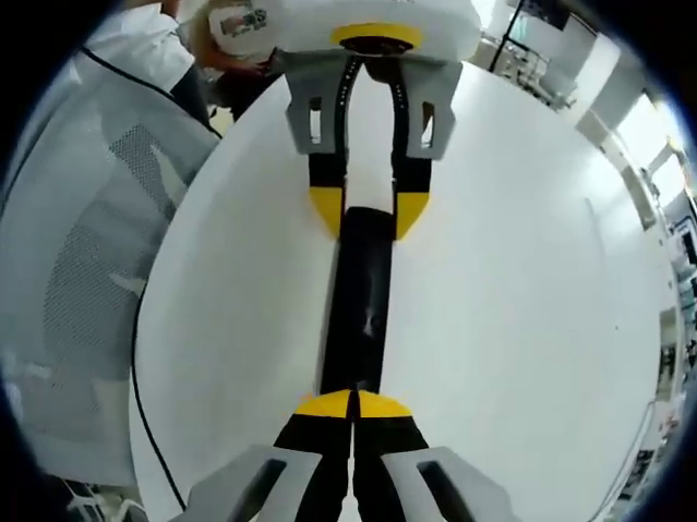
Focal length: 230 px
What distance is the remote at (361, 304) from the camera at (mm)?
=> 143 mm.
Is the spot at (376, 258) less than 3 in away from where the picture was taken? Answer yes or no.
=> No.
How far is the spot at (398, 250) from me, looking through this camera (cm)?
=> 17.7 cm.
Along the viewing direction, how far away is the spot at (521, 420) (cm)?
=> 12.4 cm.
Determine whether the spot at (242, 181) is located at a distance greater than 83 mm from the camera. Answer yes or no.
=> Yes.
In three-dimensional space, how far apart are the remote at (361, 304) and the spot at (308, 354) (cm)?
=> 5.2 cm.
